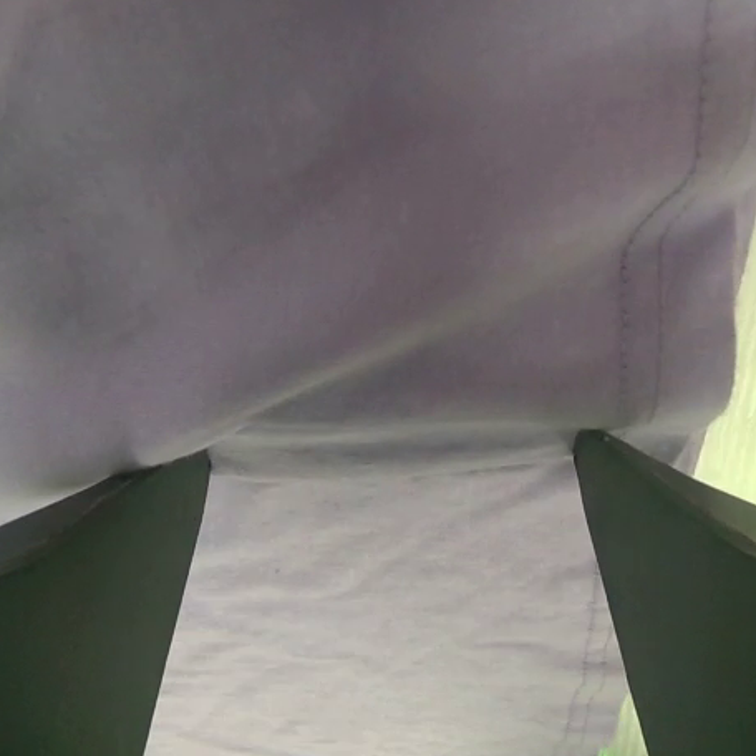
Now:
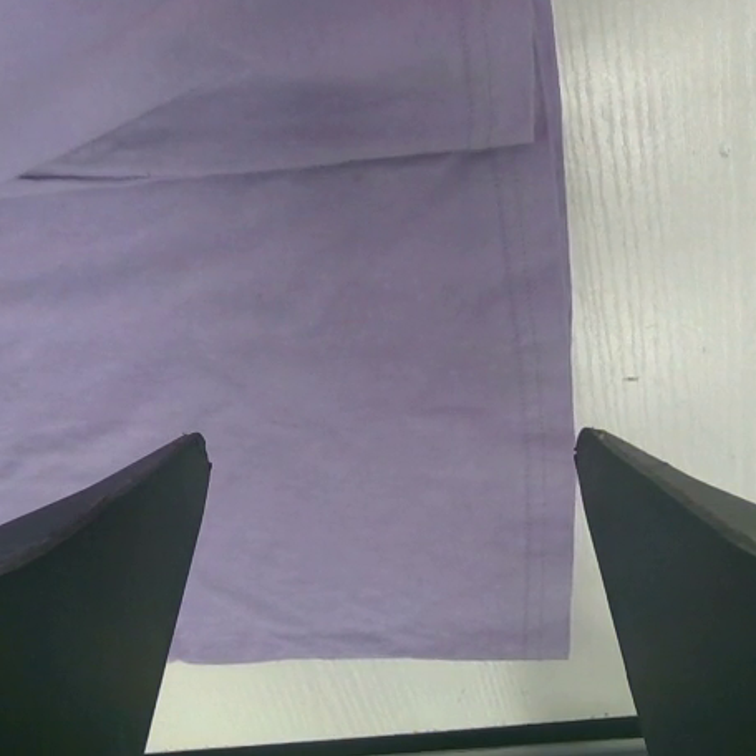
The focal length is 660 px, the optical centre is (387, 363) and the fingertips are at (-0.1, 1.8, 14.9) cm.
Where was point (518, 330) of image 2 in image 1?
[596, 598]
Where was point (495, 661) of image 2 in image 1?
out of view
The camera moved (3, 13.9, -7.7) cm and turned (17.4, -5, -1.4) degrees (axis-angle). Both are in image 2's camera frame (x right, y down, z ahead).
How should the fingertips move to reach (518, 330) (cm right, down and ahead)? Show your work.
Match in image 1: (596, 598)
Lens distortion: small
With the camera's turn undone = (596, 598) rotated by (-17.4, 5, 1.4) degrees = (698, 883)
Parallax in y = 883 - 330 = 553 px
Pixels from centre = 883 - 363 = 520 px
Depth = (focal length * move down - pixels from centre * move ahead) / parallax = (660 * 13.9 - 520 * (-7.7)) / 553 = (9174 - (-4004)) / 553 = 13178 / 553 = 23.8 cm
Right of the camera = (x - centre x) * depth / focal length = (518 - 387) * 23.8 / 660 = 4.7 cm
Down from the camera = (y - centre y) * depth / focal length = (330 - 363) * 23.8 / 660 = -1.2 cm
Offset = (right, down, depth) - fingertips = (4.7, -1.2, 23.8) - (-0.1, 1.8, 14.9) = (4.8, -3.0, 8.9) cm
Would closing now pinch that exact spot? no
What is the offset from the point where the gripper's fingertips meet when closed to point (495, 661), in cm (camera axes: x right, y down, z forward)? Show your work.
Match in image 1: out of view, so can't triangulate
Depth ≈ 30.5 cm
Right of the camera ≈ 5.1 cm
Down from the camera ≈ 14.0 cm
Offset = (right, down, depth) - fingertips = (5.1, 14.0, 30.5) - (-0.1, 1.8, 14.9) = (5.2, 12.2, 15.6) cm
Would closing now pinch that exact spot? no
